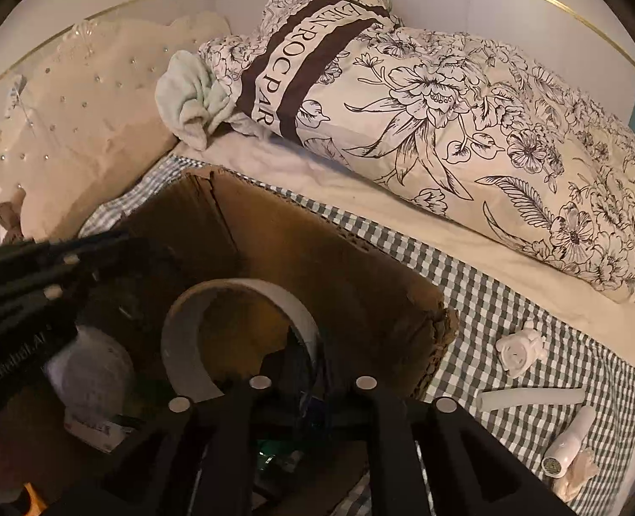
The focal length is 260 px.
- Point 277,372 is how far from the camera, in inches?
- Close to 3.3 inches.
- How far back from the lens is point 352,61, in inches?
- It's 11.6 inches away.
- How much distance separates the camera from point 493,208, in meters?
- Point 493,208 sits about 0.288 meters away.
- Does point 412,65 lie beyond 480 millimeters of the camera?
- no
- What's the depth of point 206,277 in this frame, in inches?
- It's 10.7 inches away.
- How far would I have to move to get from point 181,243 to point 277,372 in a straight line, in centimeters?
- I'd say 18.7 centimeters.
